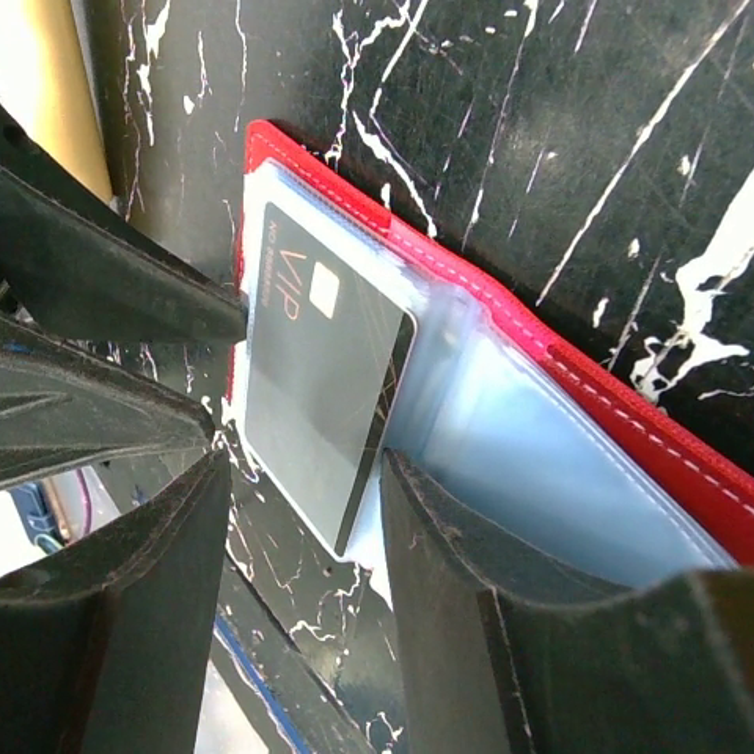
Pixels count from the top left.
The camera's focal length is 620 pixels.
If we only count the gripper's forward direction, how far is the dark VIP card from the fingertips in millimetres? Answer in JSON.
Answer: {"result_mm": 19}
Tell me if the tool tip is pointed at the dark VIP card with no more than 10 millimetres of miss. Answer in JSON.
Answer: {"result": false}
